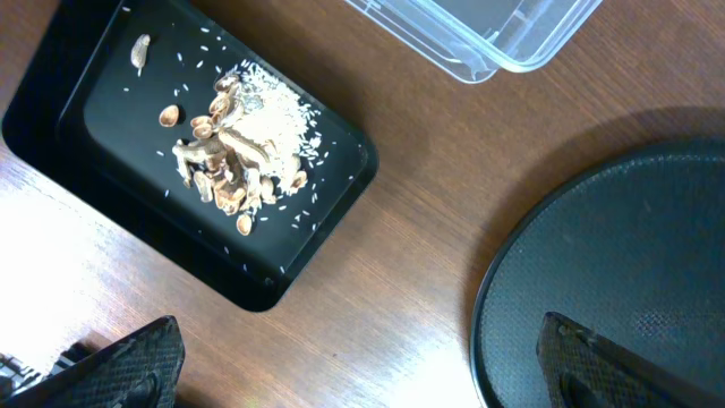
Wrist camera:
Could you figure out which of the spot at 276,105 and the spot at 31,368 is farther away?
The spot at 31,368

Camera-to-spot at 92,224 range?
Approx. 35.7 centimeters

Along the viewing direction, how far away is the spot at 171,198?
Approx. 34.7 centimeters

What's the depth to the spot at 551,204?
Approx. 33.1 centimeters

For this image, determine the depth of the spot at 54,113.
Approx. 32.9 centimeters

camera to the spot at 281,110 distance pls
Approx. 32.1 centimeters

